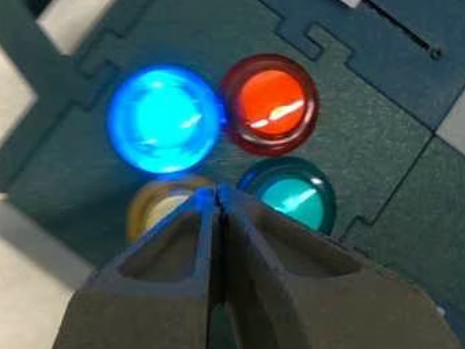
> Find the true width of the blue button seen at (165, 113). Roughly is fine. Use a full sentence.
The real width of the blue button seen at (165, 113) is roughly 3 centimeters.
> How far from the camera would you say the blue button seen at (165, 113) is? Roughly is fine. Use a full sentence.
The depth of the blue button seen at (165, 113) is 18 centimeters.
